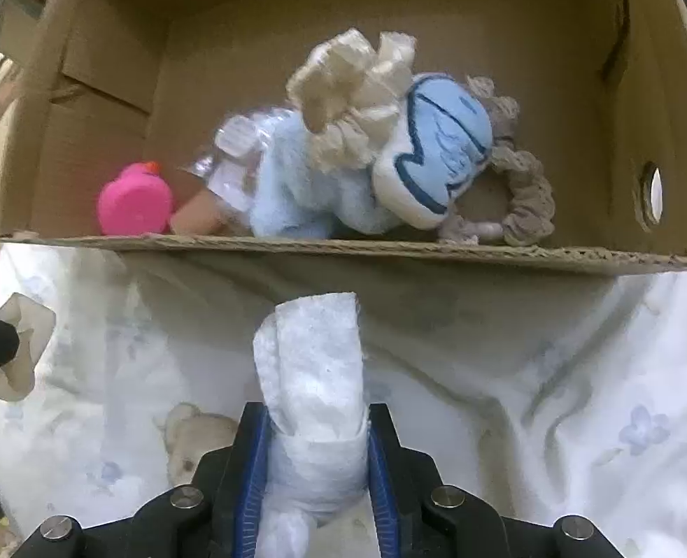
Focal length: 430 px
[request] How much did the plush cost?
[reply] I can't tell from the photo.
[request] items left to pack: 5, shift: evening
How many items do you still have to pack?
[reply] I still have 5 items to pack.
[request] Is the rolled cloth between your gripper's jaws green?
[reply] No, the rolled cloth between my jaws is white.
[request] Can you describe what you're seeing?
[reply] My gripper is holding a rolled white cloth over a patterned sheet, in front of an open cardboard box containing a blue plush, scrunchies and a small pink object.
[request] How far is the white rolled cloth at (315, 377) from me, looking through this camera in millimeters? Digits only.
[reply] 111
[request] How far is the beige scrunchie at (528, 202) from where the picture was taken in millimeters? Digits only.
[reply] 174
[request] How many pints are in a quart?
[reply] Two pints.
